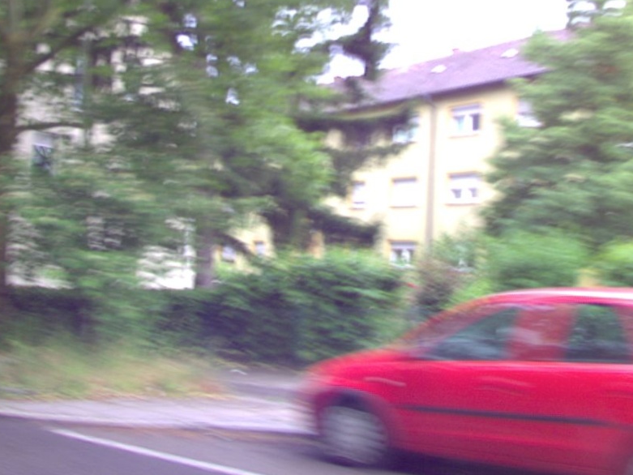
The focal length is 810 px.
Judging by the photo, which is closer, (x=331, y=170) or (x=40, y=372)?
(x=40, y=372)

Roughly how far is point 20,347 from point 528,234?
26.8ft

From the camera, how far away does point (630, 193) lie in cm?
1336

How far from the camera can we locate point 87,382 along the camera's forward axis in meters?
9.32

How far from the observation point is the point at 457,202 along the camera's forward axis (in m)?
34.1

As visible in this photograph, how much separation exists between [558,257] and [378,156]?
10657 mm

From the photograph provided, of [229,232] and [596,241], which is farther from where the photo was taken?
[596,241]

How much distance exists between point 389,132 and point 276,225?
538 cm

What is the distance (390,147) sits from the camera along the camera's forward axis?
734 inches

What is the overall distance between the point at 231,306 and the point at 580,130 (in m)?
7.76

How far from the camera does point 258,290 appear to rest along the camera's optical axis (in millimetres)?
17843

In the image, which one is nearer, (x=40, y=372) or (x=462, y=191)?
(x=40, y=372)

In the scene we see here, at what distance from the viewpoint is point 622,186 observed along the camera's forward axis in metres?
13.9

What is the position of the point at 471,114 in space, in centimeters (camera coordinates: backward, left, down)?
(-3373, -636, -491)

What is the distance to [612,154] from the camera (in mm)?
16944

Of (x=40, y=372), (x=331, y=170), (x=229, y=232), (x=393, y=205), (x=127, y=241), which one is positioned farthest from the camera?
(x=393, y=205)

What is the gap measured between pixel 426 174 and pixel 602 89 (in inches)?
778

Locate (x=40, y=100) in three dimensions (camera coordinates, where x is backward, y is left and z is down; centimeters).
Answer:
(-1226, 421, -203)

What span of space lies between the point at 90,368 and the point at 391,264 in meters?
7.15

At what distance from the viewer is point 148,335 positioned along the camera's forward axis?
11.5 metres

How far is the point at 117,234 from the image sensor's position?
10576mm

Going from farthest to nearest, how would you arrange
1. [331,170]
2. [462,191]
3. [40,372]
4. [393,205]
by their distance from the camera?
[393,205] → [462,191] → [331,170] → [40,372]

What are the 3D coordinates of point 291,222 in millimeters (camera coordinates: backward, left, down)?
(-21186, 678, -368)
